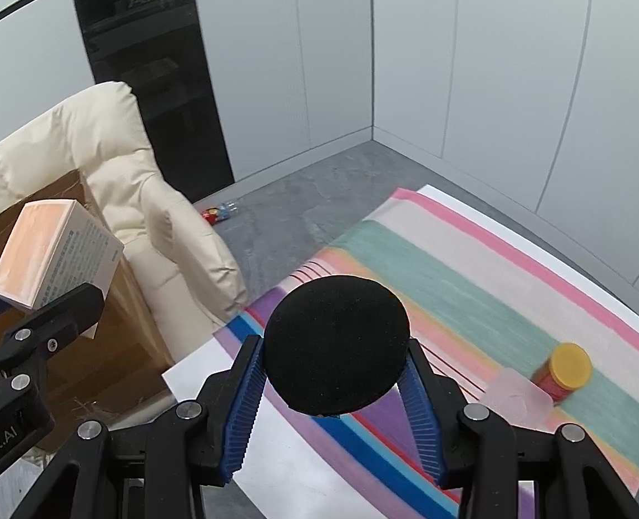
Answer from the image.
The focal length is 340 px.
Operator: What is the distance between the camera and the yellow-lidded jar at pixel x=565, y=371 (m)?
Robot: The yellow-lidded jar at pixel x=565, y=371 is at a depth of 0.277 meters.
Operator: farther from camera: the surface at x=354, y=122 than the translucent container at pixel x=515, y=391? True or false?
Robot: True.
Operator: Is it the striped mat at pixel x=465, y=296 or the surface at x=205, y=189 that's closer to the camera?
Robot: Between the striped mat at pixel x=465, y=296 and the surface at x=205, y=189, the one more in the foreground is the striped mat at pixel x=465, y=296.
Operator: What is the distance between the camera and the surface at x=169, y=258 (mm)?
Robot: Looking through the camera, the surface at x=169, y=258 is about 574 millimeters away.
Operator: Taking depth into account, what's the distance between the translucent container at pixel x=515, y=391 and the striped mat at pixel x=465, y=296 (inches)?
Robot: The distance of the translucent container at pixel x=515, y=391 from the striped mat at pixel x=465, y=296 is about 6.1 inches.
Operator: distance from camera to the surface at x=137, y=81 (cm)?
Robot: The distance from the camera to the surface at x=137, y=81 is 85.6 centimeters.
